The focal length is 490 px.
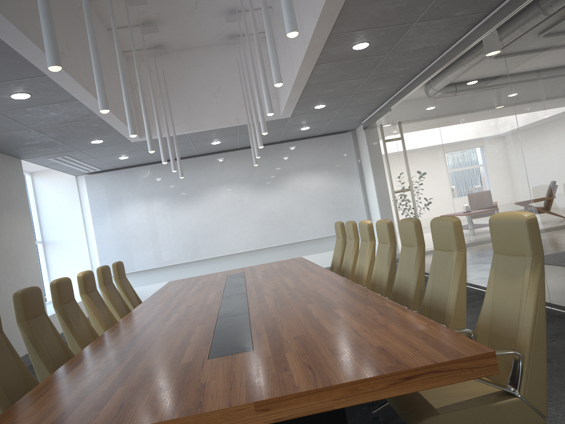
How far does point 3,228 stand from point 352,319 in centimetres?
676

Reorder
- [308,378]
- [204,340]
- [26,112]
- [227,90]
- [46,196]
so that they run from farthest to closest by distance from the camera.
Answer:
[46,196], [227,90], [26,112], [204,340], [308,378]

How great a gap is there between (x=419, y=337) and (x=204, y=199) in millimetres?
9865

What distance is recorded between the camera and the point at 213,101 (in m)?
9.04

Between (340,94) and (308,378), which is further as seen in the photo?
(340,94)

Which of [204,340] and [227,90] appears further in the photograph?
[227,90]

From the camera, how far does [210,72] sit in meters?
9.05

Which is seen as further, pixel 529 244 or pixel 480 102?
pixel 480 102

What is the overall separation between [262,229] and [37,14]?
8.08 metres

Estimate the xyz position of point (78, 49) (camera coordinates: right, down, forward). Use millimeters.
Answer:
(-2374, -1892, 5699)

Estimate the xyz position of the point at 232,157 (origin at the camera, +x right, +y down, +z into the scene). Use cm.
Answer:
(-124, -134, 1203)

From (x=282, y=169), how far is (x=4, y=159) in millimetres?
6095

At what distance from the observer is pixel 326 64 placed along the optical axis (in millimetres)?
6431

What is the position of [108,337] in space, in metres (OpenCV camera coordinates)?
(-1.44, 1.03, 4.05)

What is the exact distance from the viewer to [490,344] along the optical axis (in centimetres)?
308

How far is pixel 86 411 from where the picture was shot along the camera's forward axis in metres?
2.25

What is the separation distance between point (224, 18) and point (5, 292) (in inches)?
217

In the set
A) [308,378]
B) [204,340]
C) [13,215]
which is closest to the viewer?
[308,378]

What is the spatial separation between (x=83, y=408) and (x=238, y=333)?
3.96 ft

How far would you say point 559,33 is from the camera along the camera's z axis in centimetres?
463

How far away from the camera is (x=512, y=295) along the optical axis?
2.91 m

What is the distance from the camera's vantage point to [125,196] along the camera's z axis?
11.8 metres

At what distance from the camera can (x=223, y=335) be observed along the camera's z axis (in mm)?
3311
